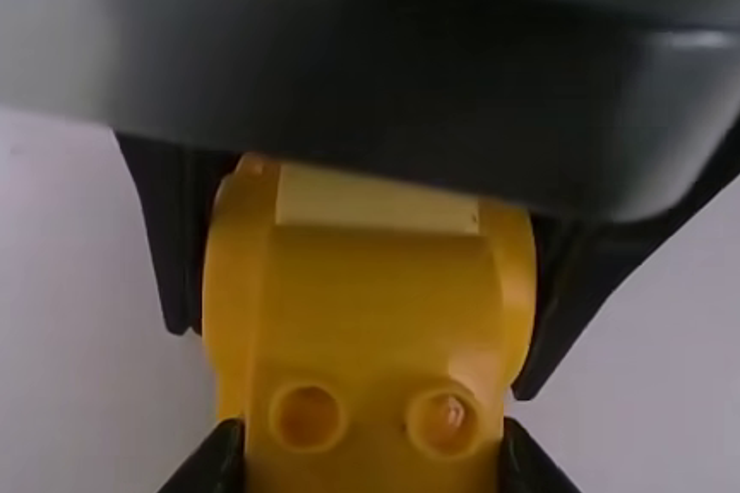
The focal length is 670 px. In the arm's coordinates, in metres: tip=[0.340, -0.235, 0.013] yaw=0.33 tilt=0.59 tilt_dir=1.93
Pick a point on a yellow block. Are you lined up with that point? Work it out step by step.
Yellow block: pixel (367, 332)
Going straight down, the gripper lands at: (357, 457)
Error right in the image: about 0.002 m
Error up in the image: about 0.017 m
Image right, in the arm's axes = (cos(yaw), sin(yaw)) = (cos(0.33), sin(0.33)) = (0.946, 0.324)
Image up, in the arm's axes = (-sin(yaw), cos(yaw)) = (-0.324, 0.946)
Move = error right * image right + error up * image up = 0.002 * (0.946, 0.324) + 0.017 * (-0.324, 0.946) = (-0.004, 0.017) m
New position = tip + move = (0.340, -0.235) + (-0.004, 0.017) = (0.336, -0.218) m
Distance to move = sqrt((-0.004)^2 + 0.017^2) = 0.017 m
Lined up (within 0.02 m)? 0.017 < 0.02, so yes
